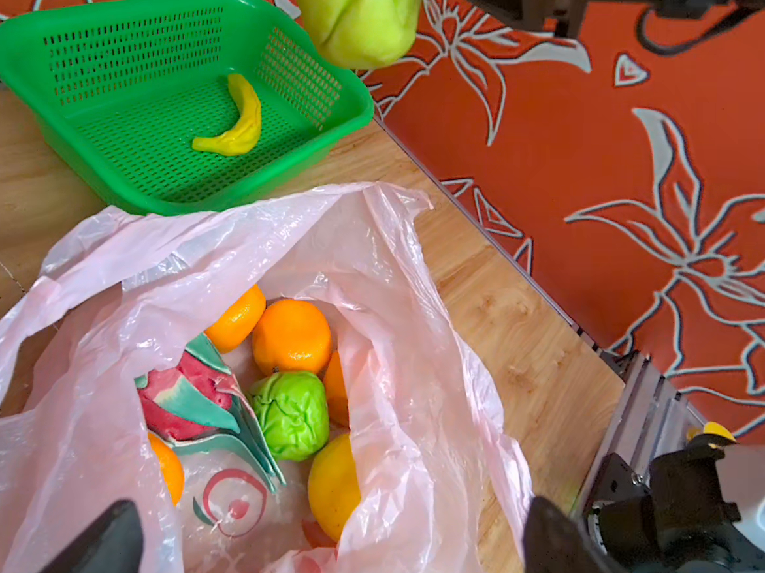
(1) Current distance from fingertips to the plastic bag seen at (406, 368), in inches? Just the number.
Solution: 11.4
